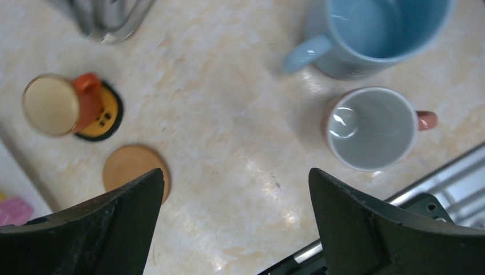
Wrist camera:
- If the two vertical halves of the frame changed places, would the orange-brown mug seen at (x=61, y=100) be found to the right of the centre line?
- Yes.
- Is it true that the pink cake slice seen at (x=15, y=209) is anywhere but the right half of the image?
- Yes.
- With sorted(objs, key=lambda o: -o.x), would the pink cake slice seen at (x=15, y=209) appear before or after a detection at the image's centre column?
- After.
